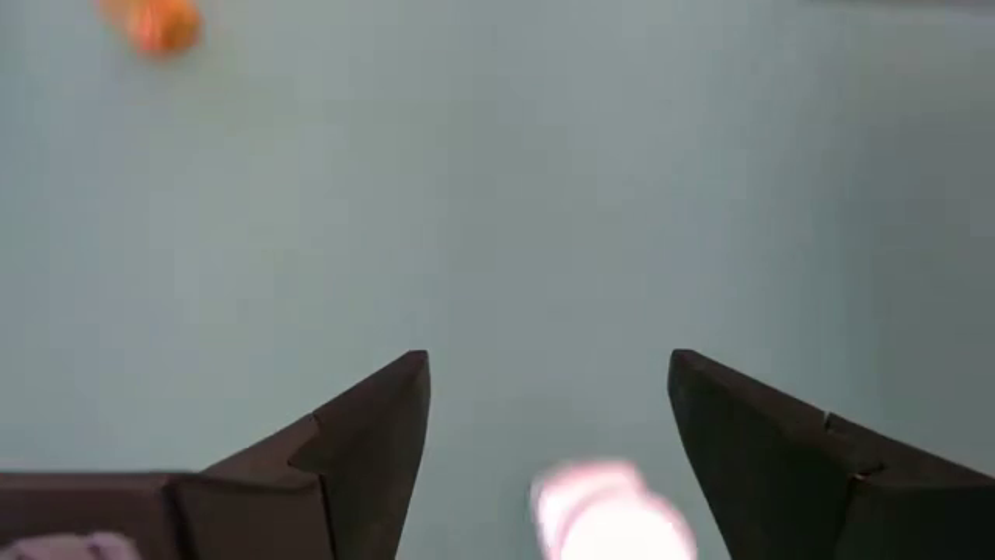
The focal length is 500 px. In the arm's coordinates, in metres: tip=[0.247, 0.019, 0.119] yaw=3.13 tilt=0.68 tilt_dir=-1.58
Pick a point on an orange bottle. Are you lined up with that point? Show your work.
Orange bottle: pixel (157, 22)
Where the gripper would land, going straight down: (522, 411)
Gap right in the picture ≈ -0.196 m
Gap up in the picture ≈ 0.199 m
Picture right, in the arm's axes = (cos(yaw), sin(yaw)) = (cos(3.13), sin(3.13)) = (-1.000, 0.012)
Picture up, in the arm's axes = (-sin(yaw), cos(yaw)) = (-0.012, -1.000)
Move = gap right · picture right + gap up · picture up = -0.196 · (-1.000, 0.012) + 0.199 · (-0.012, -1.000) = (0.194, -0.201) m
Target = tip + move = (0.247, 0.019) + (0.194, -0.201) = (0.441, -0.182) m
Length of the move = √(0.194² + (-0.201)²) = 0.279 m
Lined up (within 0.02 m)? 0.279 ≥ 0.02, so no
